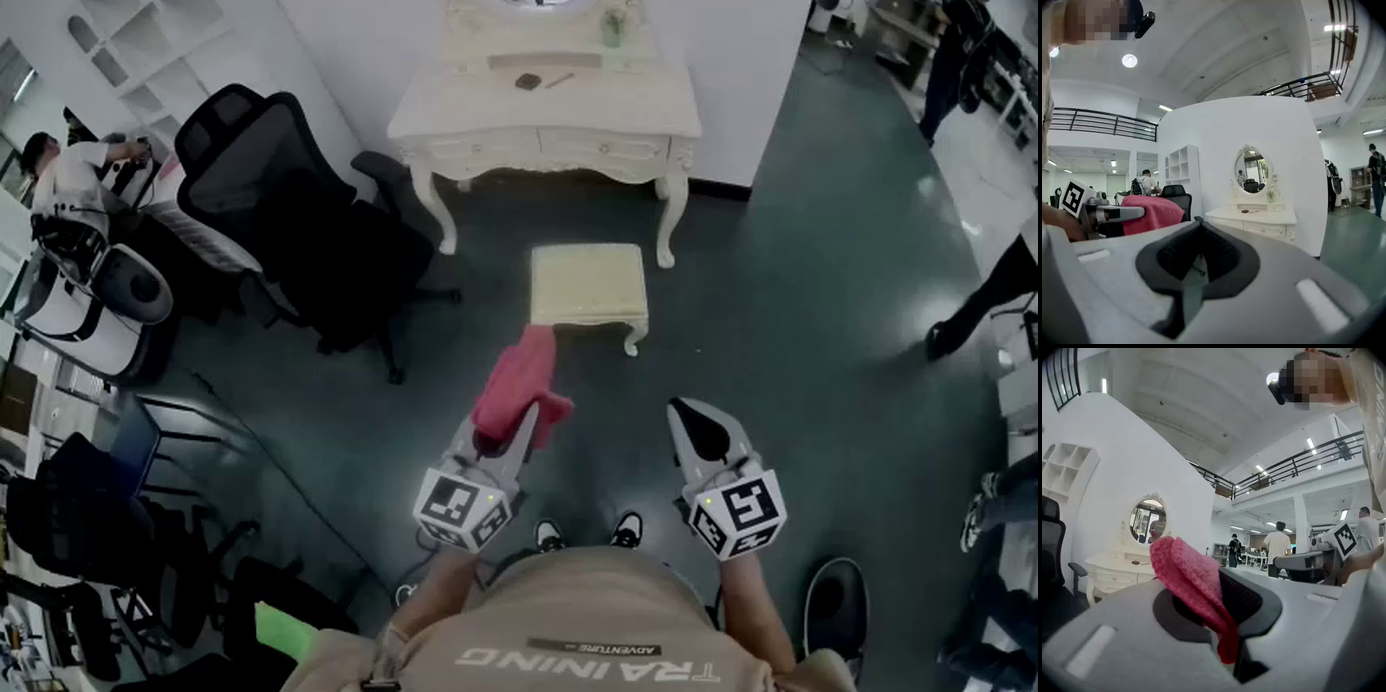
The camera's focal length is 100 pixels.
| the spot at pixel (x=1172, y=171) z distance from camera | 2.2 m |
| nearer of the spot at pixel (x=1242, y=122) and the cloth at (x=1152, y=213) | the cloth at (x=1152, y=213) |
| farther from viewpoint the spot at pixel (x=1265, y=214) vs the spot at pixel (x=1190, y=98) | the spot at pixel (x=1190, y=98) |
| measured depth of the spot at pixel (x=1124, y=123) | 2.5 m |
